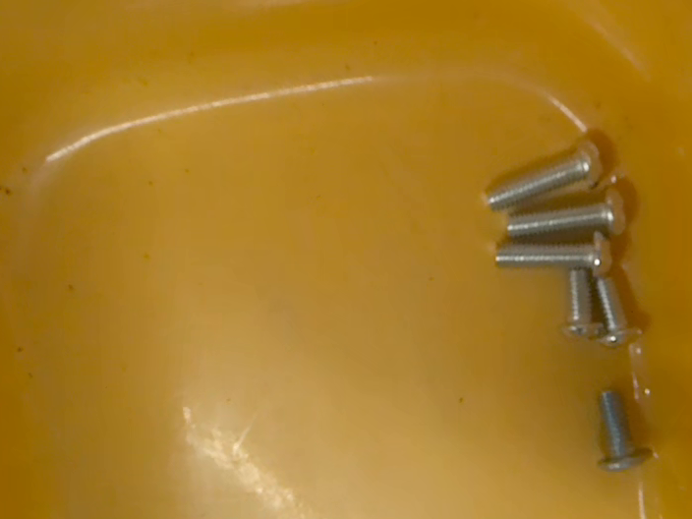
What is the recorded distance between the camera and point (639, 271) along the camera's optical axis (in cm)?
12.8

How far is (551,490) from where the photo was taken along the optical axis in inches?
5.47

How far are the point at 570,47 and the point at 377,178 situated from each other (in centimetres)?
4.6

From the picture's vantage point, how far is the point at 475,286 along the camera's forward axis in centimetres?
14.1

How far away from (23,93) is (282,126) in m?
0.046

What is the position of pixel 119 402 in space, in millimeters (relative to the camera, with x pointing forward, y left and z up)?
(161, 48, -31)

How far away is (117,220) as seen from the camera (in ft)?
0.521

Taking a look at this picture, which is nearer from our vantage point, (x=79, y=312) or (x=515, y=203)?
(x=515, y=203)

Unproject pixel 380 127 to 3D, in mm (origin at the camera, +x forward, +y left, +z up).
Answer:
(144, -9, 25)

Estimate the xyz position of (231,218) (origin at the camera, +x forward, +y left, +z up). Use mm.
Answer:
(153, 22, 8)

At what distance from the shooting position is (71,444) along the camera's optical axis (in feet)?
0.534

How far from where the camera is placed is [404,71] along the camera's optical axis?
0.141m

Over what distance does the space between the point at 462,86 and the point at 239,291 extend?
0.208 ft

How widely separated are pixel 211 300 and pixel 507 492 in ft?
0.252

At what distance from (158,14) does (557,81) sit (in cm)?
7.3

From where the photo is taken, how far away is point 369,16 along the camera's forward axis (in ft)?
0.423

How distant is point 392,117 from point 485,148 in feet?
0.066

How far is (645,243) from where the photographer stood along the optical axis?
126 mm

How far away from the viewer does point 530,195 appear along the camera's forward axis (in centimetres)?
13.4
